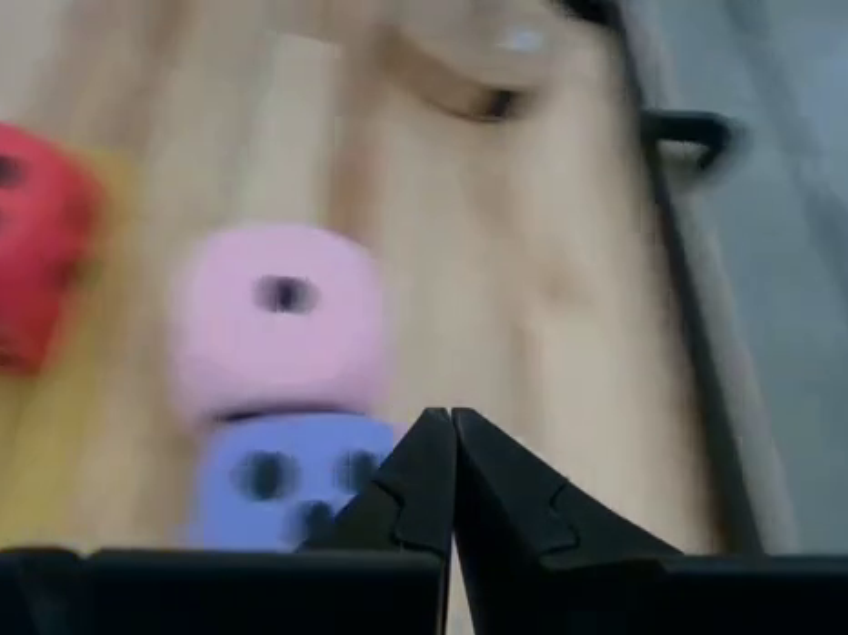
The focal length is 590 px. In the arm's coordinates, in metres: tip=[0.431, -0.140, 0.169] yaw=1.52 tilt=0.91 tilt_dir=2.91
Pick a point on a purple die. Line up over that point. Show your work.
Purple die: at (288, 477)
Where the gripper would land: (325, 571)
Offset right in the image: about -0.024 m
Offset up in the image: about 0.017 m
Image right, in the arm's axes = (cos(yaw), sin(yaw)) = (cos(1.52), sin(1.52)) = (0.051, 0.999)
Image up, in the arm's axes = (-sin(yaw), cos(yaw)) = (-0.999, 0.051)
Move = offset right * image right + offset up * image up = -0.024 * (0.051, 0.999) + 0.017 * (-0.999, 0.051) = (-0.018, -0.023) m
New position = tip + move = (0.431, -0.140) + (-0.018, -0.023) = (0.413, -0.163) m
Length of the move = sqrt((-0.018)^2 + (-0.023)^2) = 0.029 m
Already lined up (within 0.02 m)? 0.029 >= 0.02, so no
